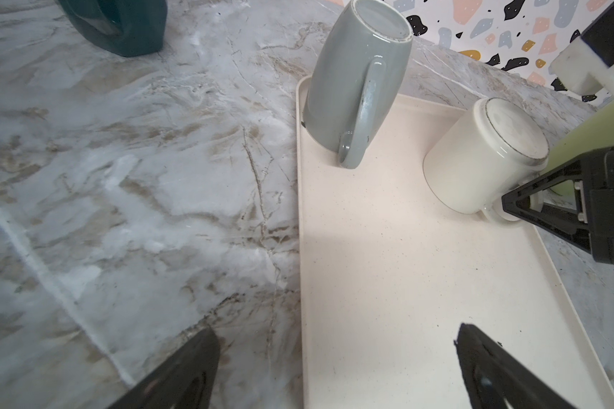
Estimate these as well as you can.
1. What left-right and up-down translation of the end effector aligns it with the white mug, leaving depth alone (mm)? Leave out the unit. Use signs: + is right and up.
130, 31
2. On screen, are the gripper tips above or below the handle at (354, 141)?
below
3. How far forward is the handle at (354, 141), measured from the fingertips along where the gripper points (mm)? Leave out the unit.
130
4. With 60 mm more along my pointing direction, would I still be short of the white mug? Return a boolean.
true
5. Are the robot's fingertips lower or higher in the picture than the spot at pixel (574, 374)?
higher
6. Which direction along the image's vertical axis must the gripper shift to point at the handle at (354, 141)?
up
